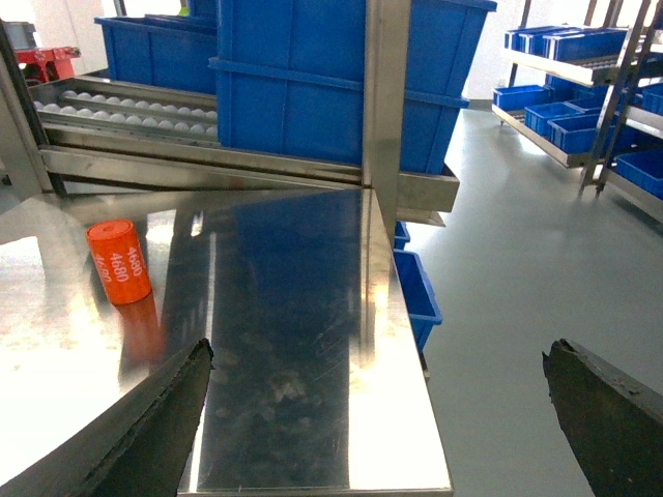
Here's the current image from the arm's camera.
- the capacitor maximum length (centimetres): 9.4
